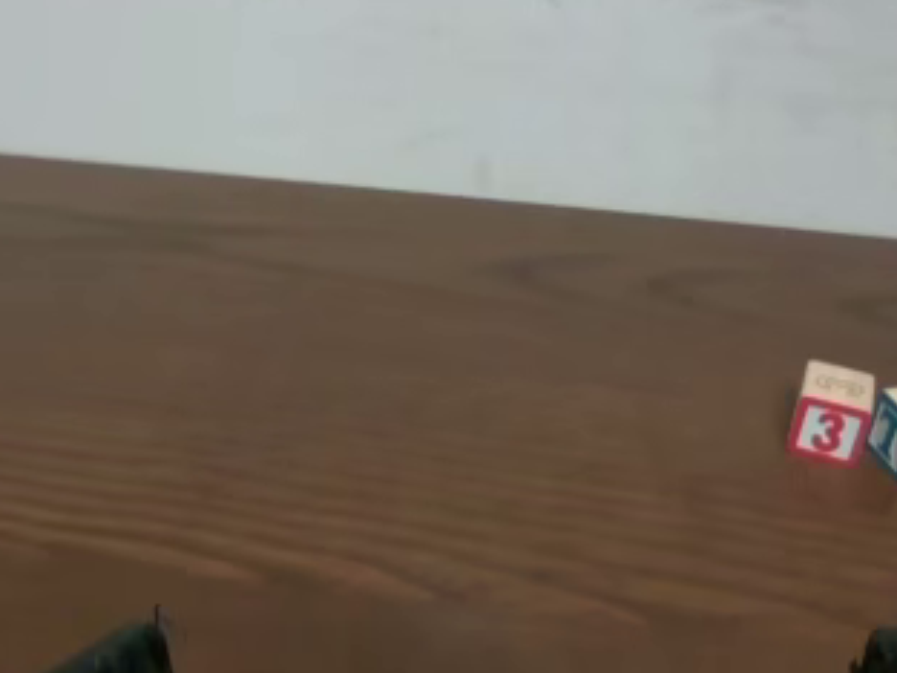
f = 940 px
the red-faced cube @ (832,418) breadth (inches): 1.1
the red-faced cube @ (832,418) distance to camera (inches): 15.4
